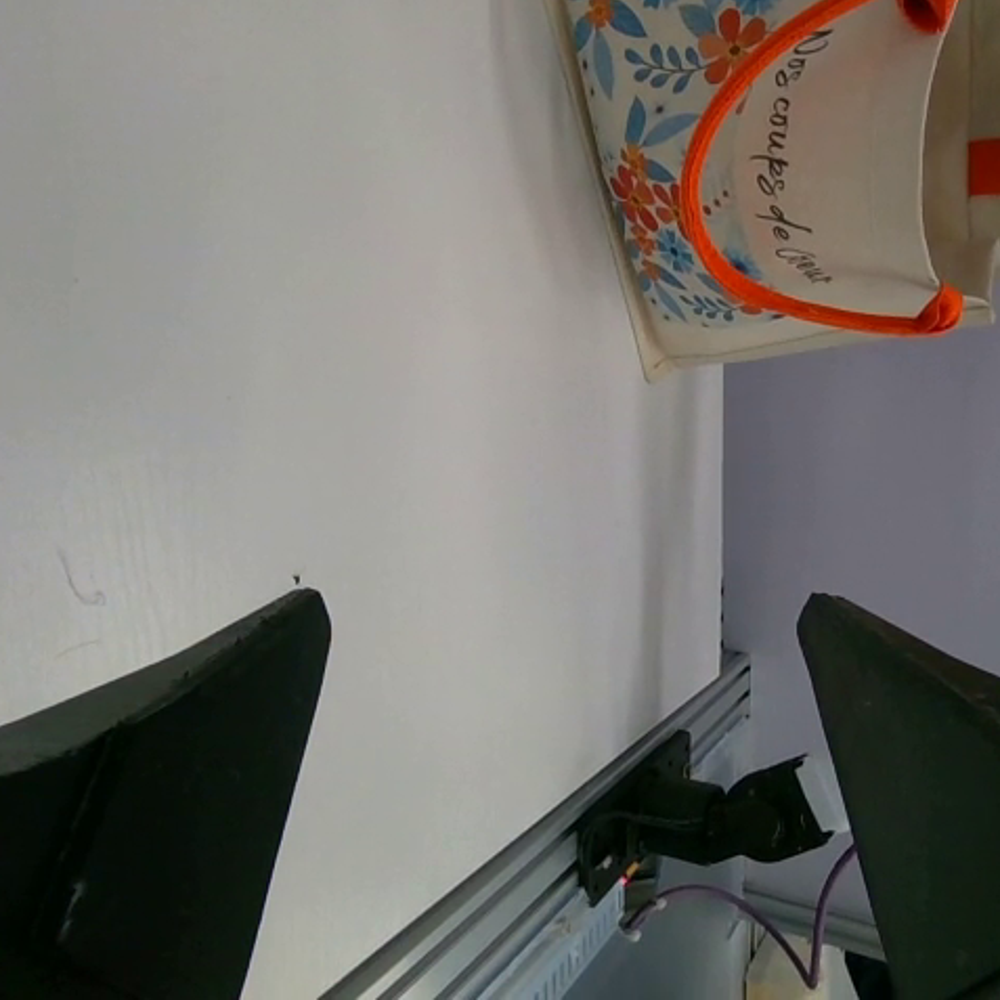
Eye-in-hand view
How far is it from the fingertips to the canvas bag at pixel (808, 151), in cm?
The fingertips are 36.6 cm from the canvas bag at pixel (808, 151).
